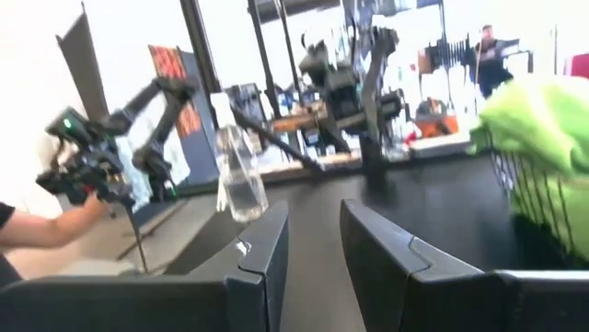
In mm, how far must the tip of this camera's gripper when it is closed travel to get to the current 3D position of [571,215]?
310

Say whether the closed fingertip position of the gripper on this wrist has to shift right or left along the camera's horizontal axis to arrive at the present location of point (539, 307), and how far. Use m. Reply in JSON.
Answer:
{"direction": "right", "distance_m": 0.019}

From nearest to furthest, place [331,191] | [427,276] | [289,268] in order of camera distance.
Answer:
[427,276]
[289,268]
[331,191]

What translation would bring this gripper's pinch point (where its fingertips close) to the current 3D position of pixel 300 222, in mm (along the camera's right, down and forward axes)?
(1, 95, 490)

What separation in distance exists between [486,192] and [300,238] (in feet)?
1.173

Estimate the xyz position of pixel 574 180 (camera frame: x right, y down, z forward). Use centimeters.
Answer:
(29.2, 1.5, 30.9)

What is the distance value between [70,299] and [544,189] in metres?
0.414

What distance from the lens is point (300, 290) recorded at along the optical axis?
0.400m

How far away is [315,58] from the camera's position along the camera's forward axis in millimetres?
587

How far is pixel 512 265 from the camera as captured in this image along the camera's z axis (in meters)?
0.358

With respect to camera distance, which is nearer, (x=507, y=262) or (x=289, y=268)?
(x=507, y=262)

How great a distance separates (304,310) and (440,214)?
0.975 ft

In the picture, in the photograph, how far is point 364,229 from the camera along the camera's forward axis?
8.1 cm

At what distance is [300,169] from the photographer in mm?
831

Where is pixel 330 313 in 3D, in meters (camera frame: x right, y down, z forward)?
(0.043, 0.173, 0.350)

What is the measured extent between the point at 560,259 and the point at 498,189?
0.221 meters

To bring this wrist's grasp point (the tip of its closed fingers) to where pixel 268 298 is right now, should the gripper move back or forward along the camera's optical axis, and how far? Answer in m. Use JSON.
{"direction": "back", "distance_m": 0.049}

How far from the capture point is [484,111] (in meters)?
0.367

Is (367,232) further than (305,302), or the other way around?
(305,302)

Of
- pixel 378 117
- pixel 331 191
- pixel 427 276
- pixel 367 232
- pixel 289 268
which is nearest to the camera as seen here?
pixel 427 276

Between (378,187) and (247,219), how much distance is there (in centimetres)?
30.6

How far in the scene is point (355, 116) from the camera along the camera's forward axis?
21.72 inches

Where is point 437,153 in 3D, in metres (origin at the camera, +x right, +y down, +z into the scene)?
(0.359, -0.031, 0.747)

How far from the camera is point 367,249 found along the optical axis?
8.1cm

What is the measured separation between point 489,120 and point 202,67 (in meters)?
0.717

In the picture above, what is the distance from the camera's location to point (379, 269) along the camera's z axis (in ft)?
0.241

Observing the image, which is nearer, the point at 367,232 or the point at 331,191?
the point at 367,232
